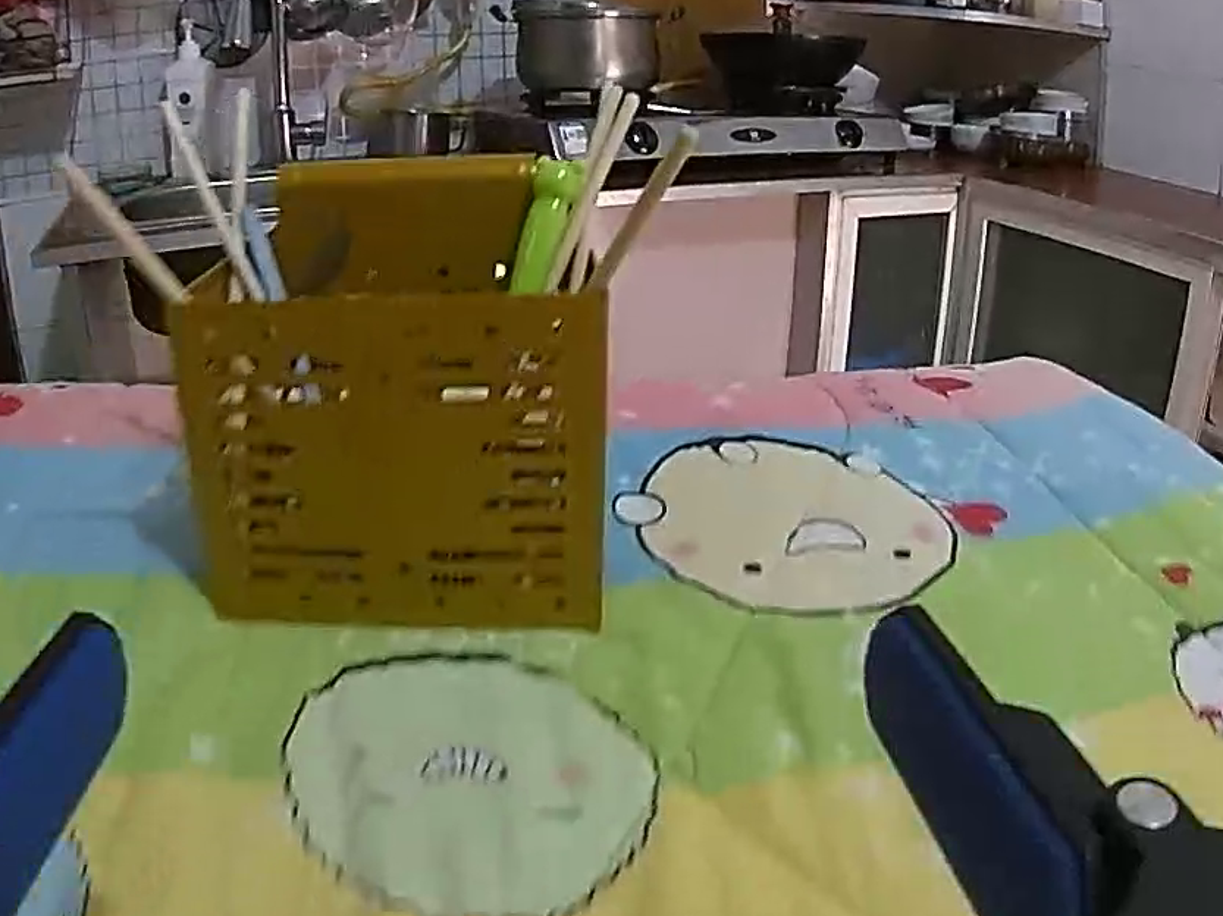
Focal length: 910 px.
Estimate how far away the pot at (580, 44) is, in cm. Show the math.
True size: about 22.3 cm
Edges: (518, 36), (656, 31)
Size in pixels = sqrt((656 - 518)^2 + (36 - 31)^2) = 138 px
Distance = focal length * true size / size in pixels = 910 * 22.3 / 138 = 147.1 cm
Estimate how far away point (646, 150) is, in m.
1.31
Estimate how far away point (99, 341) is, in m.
1.18
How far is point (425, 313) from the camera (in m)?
0.29
